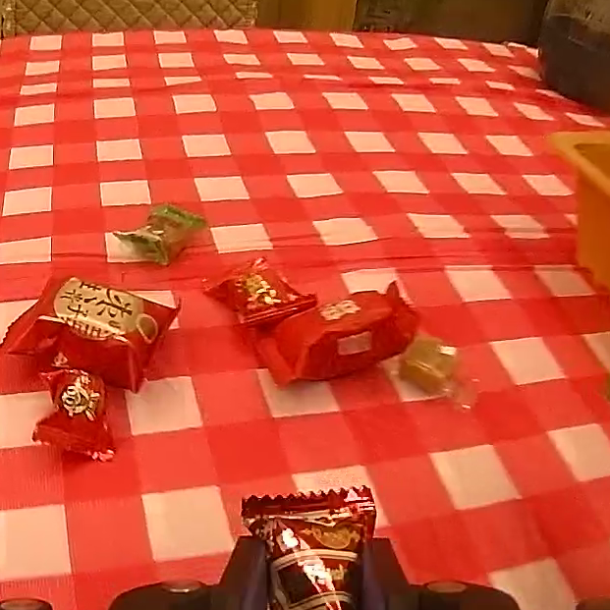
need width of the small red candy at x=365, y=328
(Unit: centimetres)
Somewhere near 2.9 centimetres.
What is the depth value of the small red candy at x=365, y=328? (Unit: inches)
Somewhere near 11.4 inches.
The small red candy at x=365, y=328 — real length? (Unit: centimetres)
It comes to about 6.4 centimetres.
